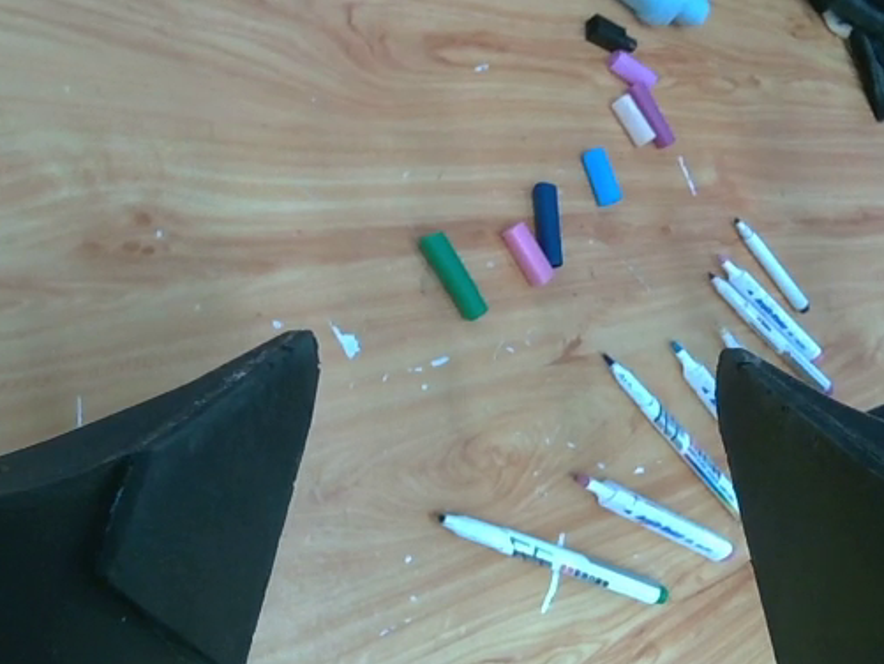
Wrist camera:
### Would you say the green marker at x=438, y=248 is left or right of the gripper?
left

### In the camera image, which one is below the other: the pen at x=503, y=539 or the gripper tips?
the pen at x=503, y=539

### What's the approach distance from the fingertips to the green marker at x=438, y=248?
11.5 centimeters

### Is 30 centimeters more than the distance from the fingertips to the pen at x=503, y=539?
yes

